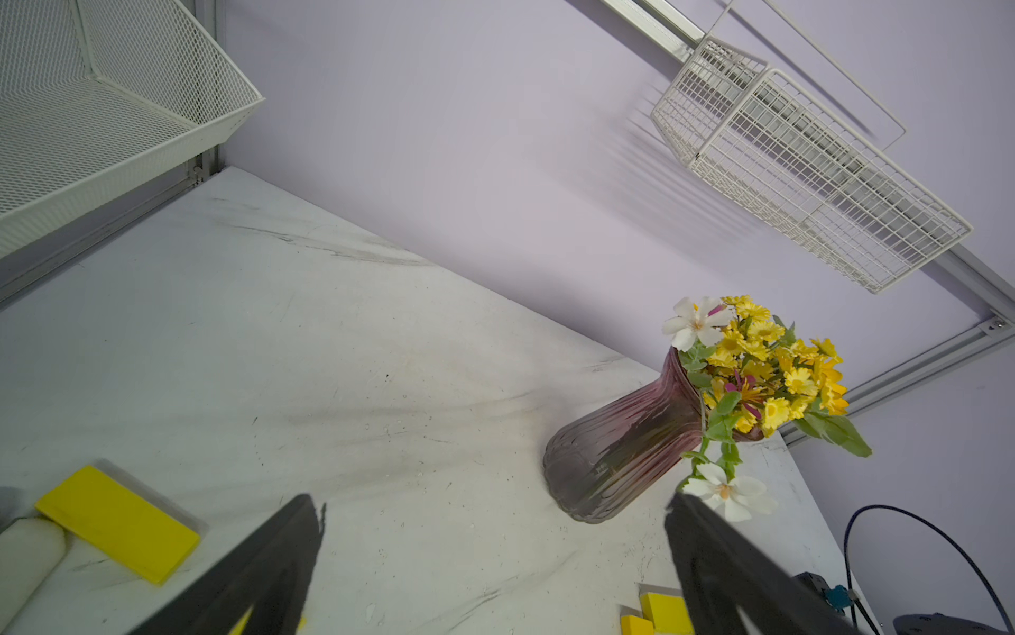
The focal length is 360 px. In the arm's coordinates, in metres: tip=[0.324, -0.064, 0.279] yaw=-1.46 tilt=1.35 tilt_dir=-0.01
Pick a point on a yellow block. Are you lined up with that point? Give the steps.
Yellow block: at (90, 504)
Going straight down, the gripper lands: below the picture
Error right in the picture ≈ -0.178 m
Error up in the picture ≈ 0.065 m
Picture right, in the arm's axes = (cos(yaw), sin(yaw)) = (cos(-1.46), sin(-1.46)) = (0.111, -0.994)
Picture up, in the arm's axes = (-sin(yaw), cos(yaw)) = (0.994, 0.111)
Move = error right * picture right + error up * picture up = -0.178 * (0.111, -0.994) + 0.065 * (0.994, 0.111) = (0.045, 0.184) m
Goal = tip + move = (0.324, -0.064) + (0.045, 0.184) = (0.369, 0.120) m
Distance to move = sqrt(0.045^2 + 0.184^2) = 0.189 m
Lined up (within 0.02 m)? 0.189 >= 0.02, so no
